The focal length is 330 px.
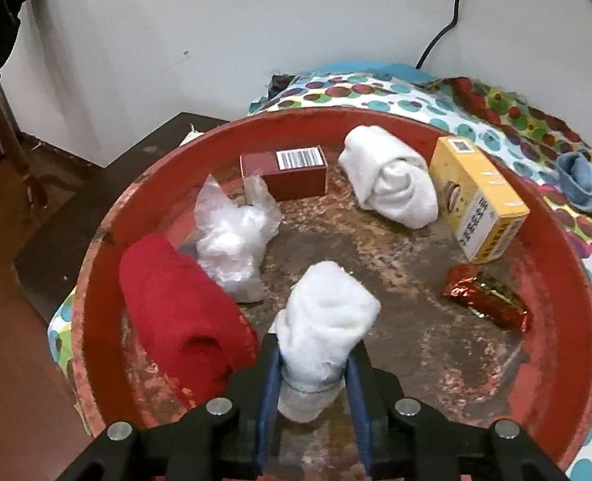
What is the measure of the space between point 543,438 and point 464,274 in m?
0.116

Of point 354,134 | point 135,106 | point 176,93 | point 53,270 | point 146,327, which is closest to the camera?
point 146,327

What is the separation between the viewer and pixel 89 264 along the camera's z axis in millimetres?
169

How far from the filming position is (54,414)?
671mm

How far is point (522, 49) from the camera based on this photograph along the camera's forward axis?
0.933 feet

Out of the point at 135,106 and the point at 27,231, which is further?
the point at 27,231

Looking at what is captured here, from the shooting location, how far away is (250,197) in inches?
8.93

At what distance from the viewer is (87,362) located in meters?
0.132

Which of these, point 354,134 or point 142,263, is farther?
point 354,134

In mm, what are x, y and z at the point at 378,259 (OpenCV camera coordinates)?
(55, 12, 217)

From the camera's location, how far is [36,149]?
1497mm

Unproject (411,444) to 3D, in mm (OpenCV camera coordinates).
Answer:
(27, 48, 63)

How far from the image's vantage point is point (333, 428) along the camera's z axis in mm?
147

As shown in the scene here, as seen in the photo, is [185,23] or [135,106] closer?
[185,23]

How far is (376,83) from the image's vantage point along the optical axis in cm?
35.1

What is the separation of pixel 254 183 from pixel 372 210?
91mm

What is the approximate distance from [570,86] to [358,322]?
1.394 feet

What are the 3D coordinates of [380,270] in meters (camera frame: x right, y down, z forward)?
(0.055, 0.019, 0.211)

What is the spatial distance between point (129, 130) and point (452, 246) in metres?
0.972

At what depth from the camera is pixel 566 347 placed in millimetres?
150

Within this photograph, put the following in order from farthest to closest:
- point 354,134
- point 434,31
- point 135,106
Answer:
point 135,106 > point 434,31 > point 354,134

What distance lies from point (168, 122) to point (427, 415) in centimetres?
73.0

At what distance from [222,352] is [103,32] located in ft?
3.040
